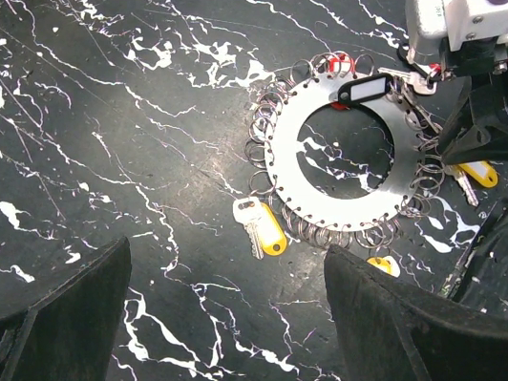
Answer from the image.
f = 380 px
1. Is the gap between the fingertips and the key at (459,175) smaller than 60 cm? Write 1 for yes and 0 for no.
1
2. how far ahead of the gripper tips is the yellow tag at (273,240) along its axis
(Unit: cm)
10.0 cm.
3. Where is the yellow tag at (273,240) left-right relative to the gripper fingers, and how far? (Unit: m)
Right: 0.041 m.
